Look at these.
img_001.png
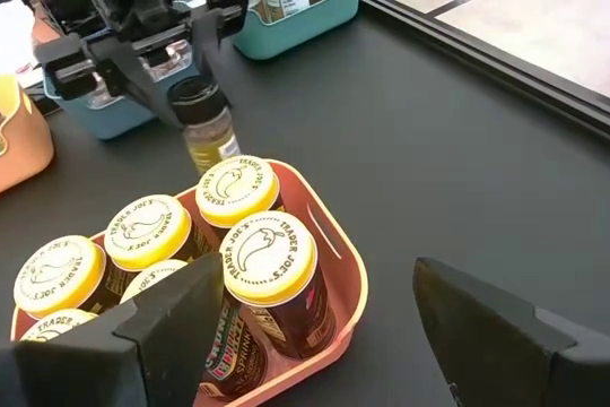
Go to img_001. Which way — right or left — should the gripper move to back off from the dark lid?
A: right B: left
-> A
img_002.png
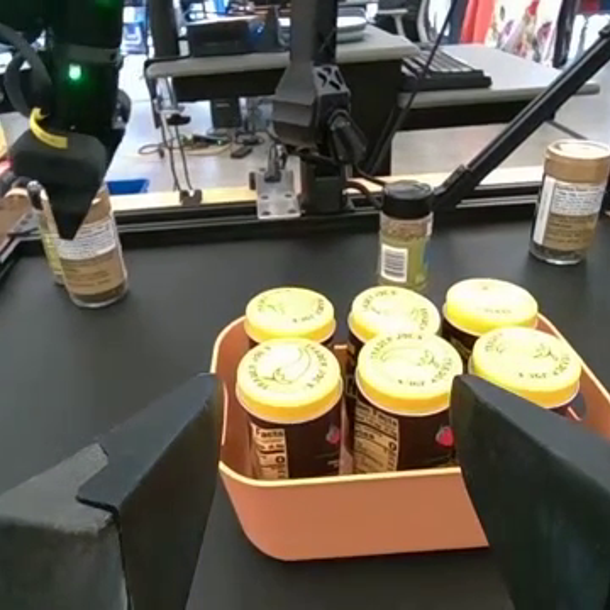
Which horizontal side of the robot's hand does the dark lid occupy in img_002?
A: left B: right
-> B
